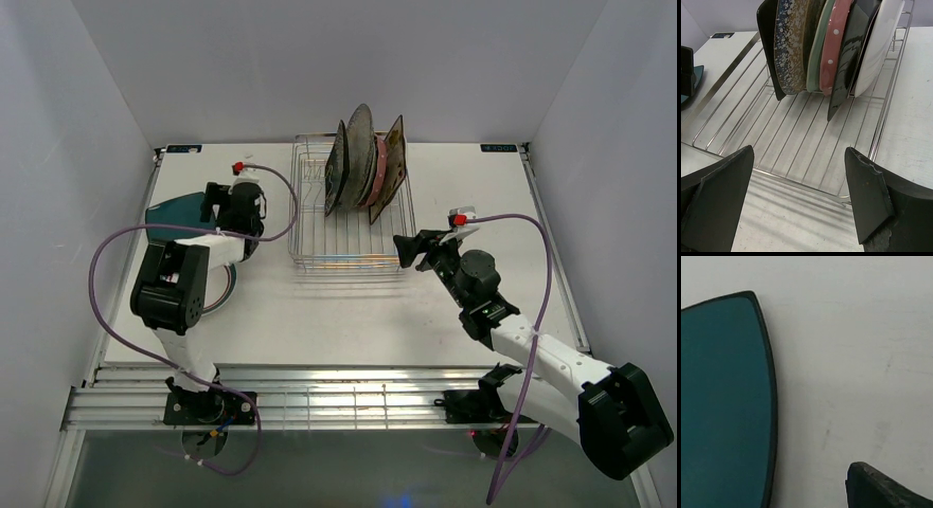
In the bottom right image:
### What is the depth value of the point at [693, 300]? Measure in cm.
Approximately 32.9 centimeters

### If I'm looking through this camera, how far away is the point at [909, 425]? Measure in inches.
Approximately 8.7 inches

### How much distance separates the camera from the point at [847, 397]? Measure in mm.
Approximately 240 millimeters

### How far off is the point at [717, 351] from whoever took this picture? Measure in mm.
Approximately 270 millimeters

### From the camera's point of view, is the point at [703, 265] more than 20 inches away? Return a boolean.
False

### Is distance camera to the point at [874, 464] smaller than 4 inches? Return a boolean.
False

